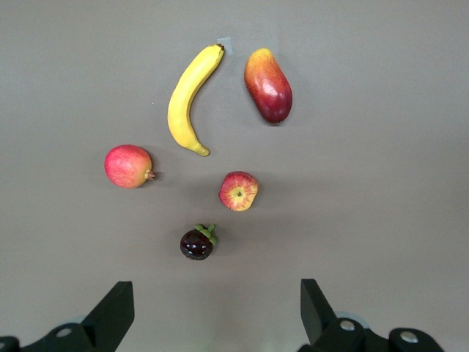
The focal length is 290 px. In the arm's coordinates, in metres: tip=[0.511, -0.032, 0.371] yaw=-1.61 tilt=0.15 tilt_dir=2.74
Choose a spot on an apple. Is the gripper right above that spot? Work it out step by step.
Apple: at (238, 190)
Where the gripper would land: (241, 166)
Error right in the picture ≈ -0.004 m
Error up in the picture ≈ -0.029 m
Picture right, in the arm's axes = (cos(yaw), sin(yaw)) = (cos(-1.61), sin(-1.61)) = (-0.039, -0.999)
Picture up, in the arm's axes = (-sin(yaw), cos(yaw)) = (0.999, -0.039)
Move = error right · picture right + error up · picture up = -0.004 · (-0.039, -0.999) + (-0.029) · (0.999, -0.039) = (-0.029, 0.005) m
New position = tip + move = (0.511, -0.032) + (-0.029, 0.005) = (0.482, -0.027) m
Length of the move = √((-0.029)² + 0.005²) = 0.029 m
Lined up (within 0.02 m)? 0.029 ≥ 0.02, so no
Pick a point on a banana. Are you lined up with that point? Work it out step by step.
Banana: at (207, 60)
Where the gripper would land: (241, 166)
Error right in the picture ≈ -0.051 m
Error up in the picture ≈ 0.184 m
Picture right, in the arm's axes = (cos(yaw), sin(yaw)) = (cos(-1.61), sin(-1.61)) = (-0.039, -0.999)
Picture up, in the arm's axes = (-sin(yaw), cos(yaw)) = (0.999, -0.039)
Move = error right · picture right + error up · picture up = -0.051 · (-0.039, -0.999) + 0.184 · (0.999, -0.039) = (0.186, 0.044) m
New position = tip + move = (0.511, -0.032) + (0.186, 0.044) = (0.697, 0.012) m
Length of the move = √(0.186² + 0.044²) = 0.191 m
Lined up (within 0.02 m)? 0.191 ≥ 0.02, so no
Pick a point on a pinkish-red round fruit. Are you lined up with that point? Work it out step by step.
Pinkish-red round fruit: at (127, 161)
Where the gripper would land: (241, 166)
Error right in the picture ≈ -0.188 m
Error up in the picture ≈ 0.024 m
Picture right, in the arm's axes = (cos(yaw), sin(yaw)) = (cos(-1.61), sin(-1.61)) = (-0.039, -0.999)
Picture up, in the arm's axes = (-sin(yaw), cos(yaw)) = (0.999, -0.039)
Move = error right · picture right + error up · picture up = -0.188 · (-0.039, -0.999) + 0.024 · (0.999, -0.039) = (0.031, 0.187) m
New position = tip + move = (0.511, -0.032) + (0.031, 0.187) = (0.542, 0.155) m
Length of the move = √(0.031² + 0.187²) = 0.190 m
Lined up (within 0.02 m)? 0.190 ≥ 0.02, so no
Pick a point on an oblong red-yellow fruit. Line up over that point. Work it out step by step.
Oblong red-yellow fruit: at (267, 86)
Where the gripper would land: (241, 166)
Error right in the picture ≈ 0.046 m
Error up in the picture ≈ 0.139 m
Picture right, in the arm's axes = (cos(yaw), sin(yaw)) = (cos(-1.61), sin(-1.61)) = (-0.039, -0.999)
Picture up, in the arm's axes = (-sin(yaw), cos(yaw)) = (0.999, -0.039)
Move = error right · picture right + error up · picture up = 0.046 · (-0.039, -0.999) + 0.139 · (0.999, -0.039) = (0.137, -0.051) m
New position = tip + move = (0.511, -0.032) + (0.137, -0.051) = (0.648, -0.083) m
Length of the move = √(0.137² + (-0.051)²) = 0.146 m
Lined up to begin with (within 0.02 m)? 0.146 ≥ 0.02, so no
